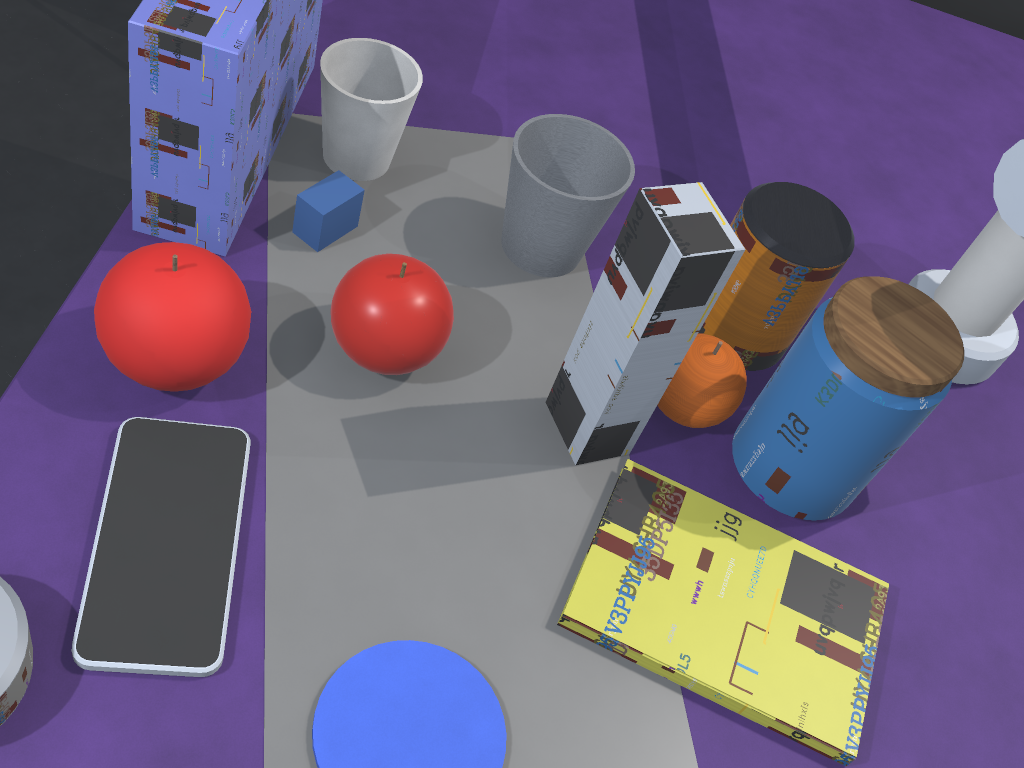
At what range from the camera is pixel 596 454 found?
26.74 inches

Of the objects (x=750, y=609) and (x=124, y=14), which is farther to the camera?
(x=124, y=14)

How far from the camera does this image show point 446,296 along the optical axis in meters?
0.664

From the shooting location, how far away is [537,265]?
2.505 feet

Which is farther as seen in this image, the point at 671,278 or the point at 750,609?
the point at 750,609

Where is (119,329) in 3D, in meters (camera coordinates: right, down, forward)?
(-0.206, -0.029, 0.594)

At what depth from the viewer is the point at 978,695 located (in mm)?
651

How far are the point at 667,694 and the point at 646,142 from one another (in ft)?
1.508

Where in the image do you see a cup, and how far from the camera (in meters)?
(551, 215), 0.719 meters

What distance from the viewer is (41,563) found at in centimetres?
56.5

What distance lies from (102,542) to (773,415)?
375 millimetres

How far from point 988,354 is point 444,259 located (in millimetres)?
381

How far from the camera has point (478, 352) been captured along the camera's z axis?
0.718 meters

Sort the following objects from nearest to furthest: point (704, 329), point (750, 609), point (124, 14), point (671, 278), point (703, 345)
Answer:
1. point (671, 278)
2. point (750, 609)
3. point (703, 345)
4. point (704, 329)
5. point (124, 14)

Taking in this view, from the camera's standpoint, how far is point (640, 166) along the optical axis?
874mm

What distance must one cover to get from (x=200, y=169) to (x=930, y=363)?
0.425 meters

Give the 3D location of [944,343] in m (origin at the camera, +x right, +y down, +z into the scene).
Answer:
(0.235, -0.022, 0.615)

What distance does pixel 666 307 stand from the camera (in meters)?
0.574
